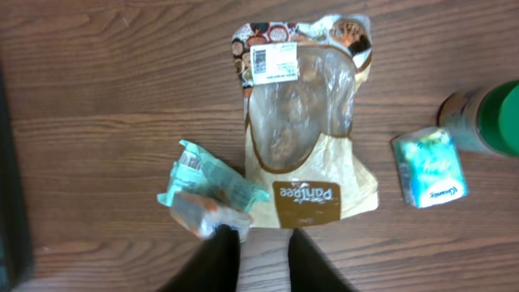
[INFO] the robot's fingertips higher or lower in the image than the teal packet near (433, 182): lower
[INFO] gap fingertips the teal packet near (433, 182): 24.6 cm
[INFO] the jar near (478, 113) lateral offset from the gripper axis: 19.2 cm right
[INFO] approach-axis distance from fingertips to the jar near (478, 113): 14.7 cm
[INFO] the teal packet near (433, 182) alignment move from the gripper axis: 17.7 cm right and 7.9 cm down
